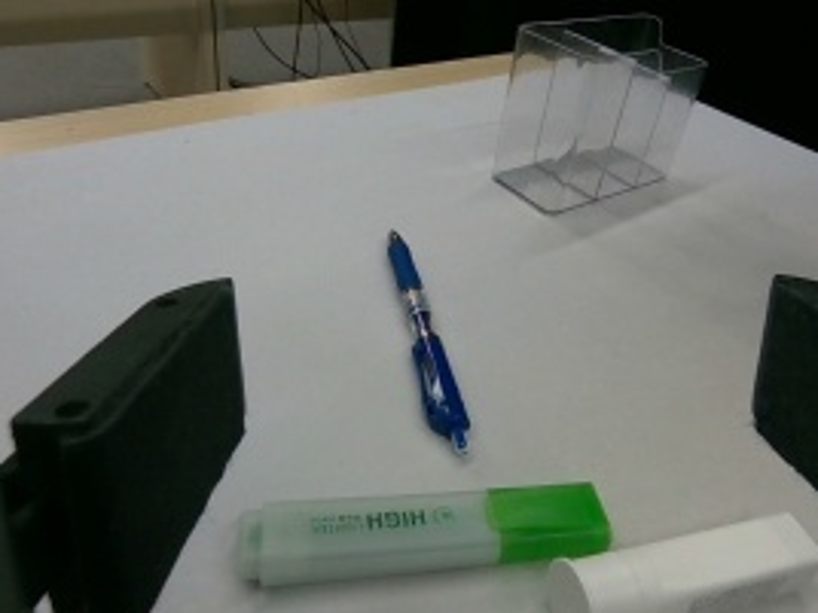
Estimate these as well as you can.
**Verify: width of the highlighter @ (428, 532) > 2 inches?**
No

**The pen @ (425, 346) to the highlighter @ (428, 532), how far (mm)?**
Roughly 94 millimeters

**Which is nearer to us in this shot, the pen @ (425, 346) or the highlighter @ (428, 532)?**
The highlighter

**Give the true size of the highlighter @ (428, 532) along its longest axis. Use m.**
Roughly 0.119 meters

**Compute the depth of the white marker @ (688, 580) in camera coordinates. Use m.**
Roughly 0.198 meters

